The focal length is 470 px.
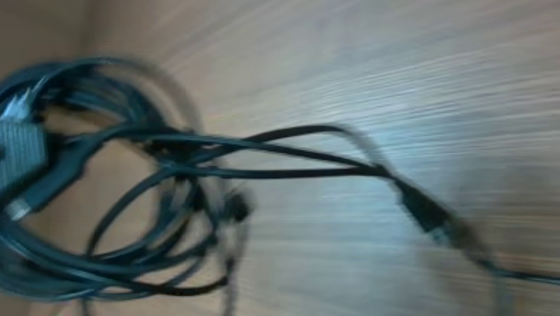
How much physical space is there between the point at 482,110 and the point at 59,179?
21.6 cm

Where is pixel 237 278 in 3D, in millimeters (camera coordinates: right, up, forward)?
(-35, -102, 392)

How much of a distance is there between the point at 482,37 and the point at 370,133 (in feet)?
0.304

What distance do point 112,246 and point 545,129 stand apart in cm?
51.6

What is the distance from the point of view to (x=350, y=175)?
322mm

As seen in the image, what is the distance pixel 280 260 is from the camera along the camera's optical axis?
35.7 centimetres

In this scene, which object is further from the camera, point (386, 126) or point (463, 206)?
point (386, 126)

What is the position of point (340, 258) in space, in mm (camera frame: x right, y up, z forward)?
(42, -69, 313)

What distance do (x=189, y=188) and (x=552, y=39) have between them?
7.98 inches

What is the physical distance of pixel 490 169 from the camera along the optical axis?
0.247 meters

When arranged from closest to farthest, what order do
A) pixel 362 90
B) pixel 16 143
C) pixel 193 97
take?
1. pixel 16 143
2. pixel 362 90
3. pixel 193 97

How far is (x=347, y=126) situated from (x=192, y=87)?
0.245 metres

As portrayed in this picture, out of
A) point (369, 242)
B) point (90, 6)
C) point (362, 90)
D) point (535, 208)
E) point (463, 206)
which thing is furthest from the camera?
point (90, 6)

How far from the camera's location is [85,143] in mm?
171

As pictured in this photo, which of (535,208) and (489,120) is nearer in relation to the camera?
(535,208)

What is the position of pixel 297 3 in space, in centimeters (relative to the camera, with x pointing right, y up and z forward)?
(1.7, 13.5, 41.4)

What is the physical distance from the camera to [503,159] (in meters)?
0.243

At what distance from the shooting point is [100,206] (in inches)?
25.47

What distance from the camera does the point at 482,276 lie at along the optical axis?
0.775 feet

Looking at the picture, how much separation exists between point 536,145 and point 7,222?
0.784 feet

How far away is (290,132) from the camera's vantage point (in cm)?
37.8

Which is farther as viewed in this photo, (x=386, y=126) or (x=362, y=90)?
(x=362, y=90)

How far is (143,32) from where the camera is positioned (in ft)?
2.182
